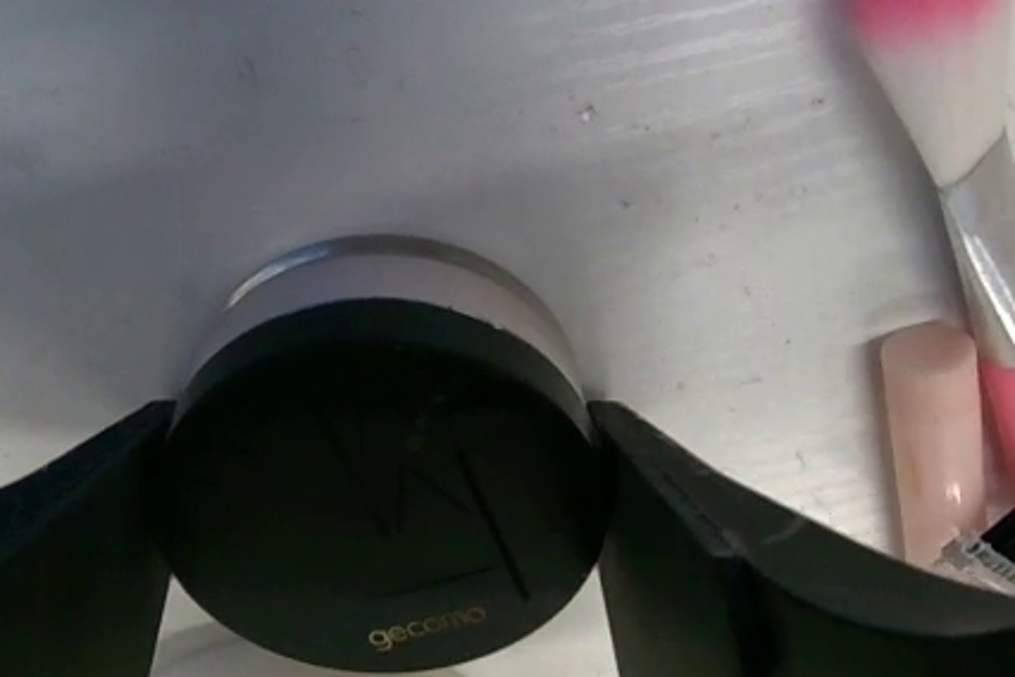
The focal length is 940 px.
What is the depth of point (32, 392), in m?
0.147
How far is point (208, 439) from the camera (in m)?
0.116
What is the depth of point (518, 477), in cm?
11.9
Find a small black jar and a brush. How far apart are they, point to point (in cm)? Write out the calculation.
Small black jar: pixel (382, 532), depth ≈ 12.3 cm
Brush: pixel (982, 184), depth ≈ 12.4 cm
Difference in the image plane ≈ 9.3 cm
Depth difference = 12.4 − 12.3 = 0.1 cm
Straight-line distance = √(difference in the image plane² + depth difference²) = √(9.3² + 0.1²) = 9.3 cm
